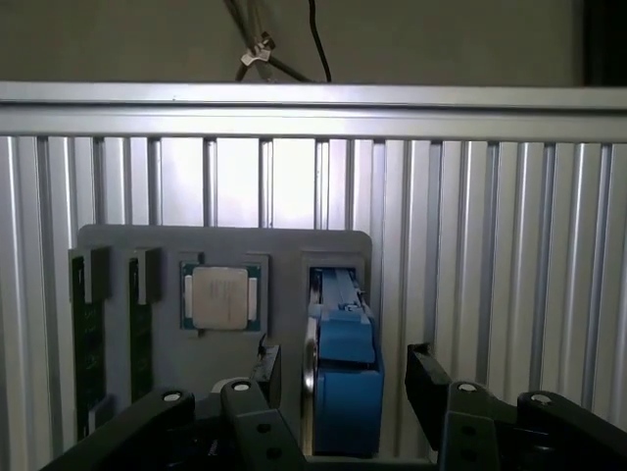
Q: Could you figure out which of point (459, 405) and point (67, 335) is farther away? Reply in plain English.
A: In terms of distance to the camera, between point (459, 405) and point (67, 335) the larger belongs to point (67, 335).
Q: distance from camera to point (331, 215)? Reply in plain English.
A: The camera sees point (331, 215) at a depth of 0.272 m.
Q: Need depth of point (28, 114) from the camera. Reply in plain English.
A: Along the camera's viewing axis, point (28, 114) is 0.269 m out.
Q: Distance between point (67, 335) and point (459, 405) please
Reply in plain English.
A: The estimated distance from point (459, 405) to point (67, 335) is 0.292 m.
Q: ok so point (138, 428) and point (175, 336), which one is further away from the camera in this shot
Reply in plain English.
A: Between point (138, 428) and point (175, 336), the greater distance from the camera belongs to point (175, 336).
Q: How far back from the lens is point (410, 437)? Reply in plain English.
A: Point (410, 437) has a depth from the camera of 0.284 m.
